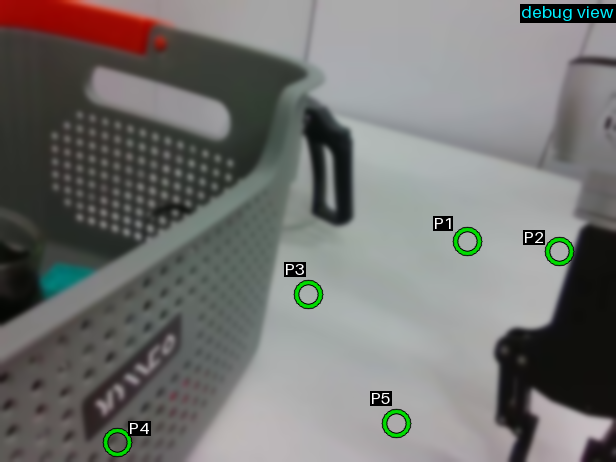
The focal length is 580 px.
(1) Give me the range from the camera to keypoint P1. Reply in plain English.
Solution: Seen from the camera, keypoint P1 lies at a depth of 62.3 cm.
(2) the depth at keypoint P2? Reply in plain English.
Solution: Seen from the camera, keypoint P2 lies at a depth of 63.8 cm.
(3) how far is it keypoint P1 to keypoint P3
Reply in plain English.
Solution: The vector from keypoint P1 to keypoint P3 has a length of 22.1 cm.
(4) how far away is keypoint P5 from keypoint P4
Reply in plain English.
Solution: As the crow flies, keypoint P4 to keypoint P5 is 19.8 cm.
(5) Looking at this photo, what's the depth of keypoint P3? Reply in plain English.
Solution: The z-distance from the camera to keypoint P3 is 48.8 cm.
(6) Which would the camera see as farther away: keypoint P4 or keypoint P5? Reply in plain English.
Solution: Comparing keypoint P4 with keypoint P5, the object at greater depth is keypoint P5.
